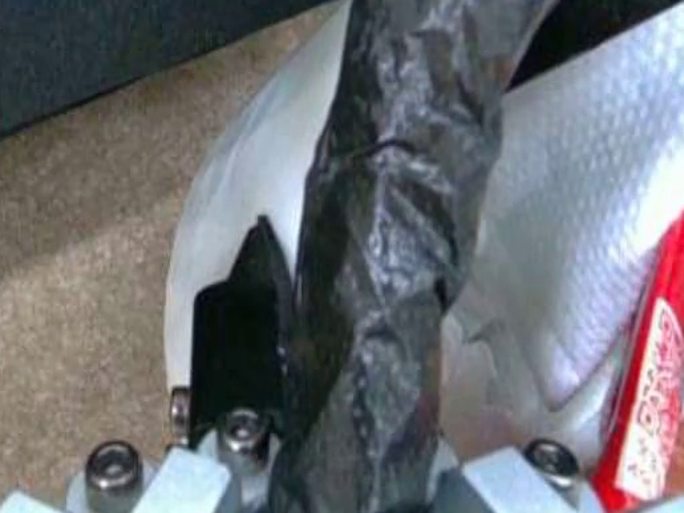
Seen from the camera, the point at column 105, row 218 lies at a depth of 40.3 cm.
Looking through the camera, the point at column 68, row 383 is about 36.8 cm away.
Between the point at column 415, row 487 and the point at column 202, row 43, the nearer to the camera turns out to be the point at column 415, row 487.
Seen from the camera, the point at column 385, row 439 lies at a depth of 7.6 cm.
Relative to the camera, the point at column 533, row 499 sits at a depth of 8.7 cm.
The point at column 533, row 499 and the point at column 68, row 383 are 33.9 cm apart.
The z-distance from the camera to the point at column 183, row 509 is 7.9 cm.
